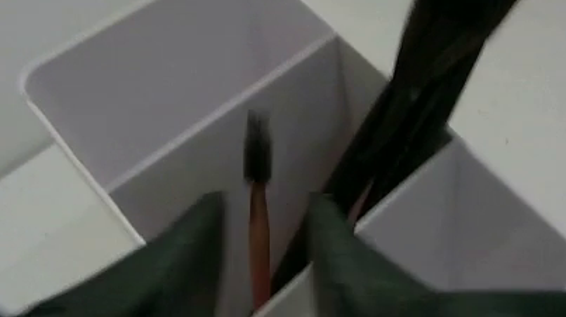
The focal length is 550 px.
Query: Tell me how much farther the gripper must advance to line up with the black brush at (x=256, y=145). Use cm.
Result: About 3.2 centimetres, forward only.
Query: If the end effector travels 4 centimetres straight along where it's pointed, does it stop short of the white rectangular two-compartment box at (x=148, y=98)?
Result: yep
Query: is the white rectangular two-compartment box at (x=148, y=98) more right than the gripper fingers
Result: nope
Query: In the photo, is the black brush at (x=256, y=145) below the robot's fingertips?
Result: Nope.
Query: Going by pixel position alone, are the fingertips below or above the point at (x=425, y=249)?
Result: The fingertips appear above the point at (x=425, y=249) in the photo.
